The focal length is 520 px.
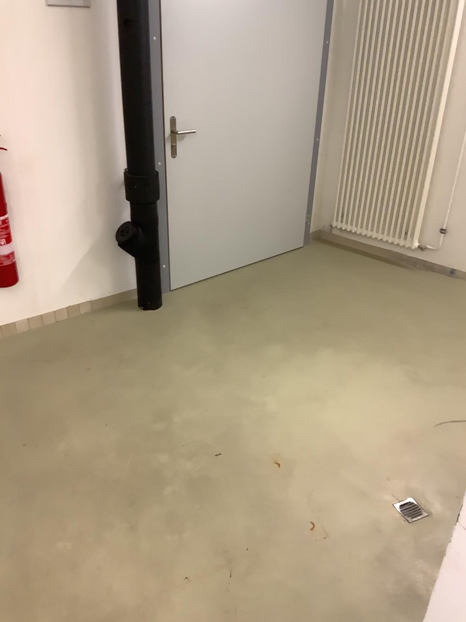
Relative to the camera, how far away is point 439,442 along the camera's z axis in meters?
2.21

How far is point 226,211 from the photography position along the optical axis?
140 inches

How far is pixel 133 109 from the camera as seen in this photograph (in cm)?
280

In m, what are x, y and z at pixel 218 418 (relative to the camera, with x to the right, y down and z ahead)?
(-0.06, 0.51, 2.33)

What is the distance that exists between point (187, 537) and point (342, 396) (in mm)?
1063

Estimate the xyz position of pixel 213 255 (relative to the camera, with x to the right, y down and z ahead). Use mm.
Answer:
(-129, -344, 3631)

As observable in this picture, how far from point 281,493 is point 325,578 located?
365 millimetres

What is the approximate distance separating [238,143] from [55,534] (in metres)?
2.55

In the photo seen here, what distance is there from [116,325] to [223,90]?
5.14ft

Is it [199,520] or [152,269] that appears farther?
[152,269]

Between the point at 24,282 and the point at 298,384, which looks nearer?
the point at 298,384

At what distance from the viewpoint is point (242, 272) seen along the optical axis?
3.75 metres

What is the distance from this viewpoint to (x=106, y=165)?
290cm

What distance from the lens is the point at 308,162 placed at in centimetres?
408

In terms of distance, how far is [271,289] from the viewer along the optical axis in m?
3.52

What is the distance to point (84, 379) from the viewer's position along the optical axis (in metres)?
2.55

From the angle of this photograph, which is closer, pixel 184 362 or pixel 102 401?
pixel 102 401

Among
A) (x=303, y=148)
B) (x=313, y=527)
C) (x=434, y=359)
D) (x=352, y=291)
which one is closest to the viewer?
(x=313, y=527)

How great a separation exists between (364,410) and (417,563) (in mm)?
788

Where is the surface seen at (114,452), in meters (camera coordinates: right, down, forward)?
(-0.48, 0.60, 2.11)

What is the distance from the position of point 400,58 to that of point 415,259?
4.58 feet

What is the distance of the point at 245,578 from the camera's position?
1.63 meters

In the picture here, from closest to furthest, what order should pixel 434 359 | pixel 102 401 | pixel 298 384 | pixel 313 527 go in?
pixel 313 527 → pixel 102 401 → pixel 298 384 → pixel 434 359
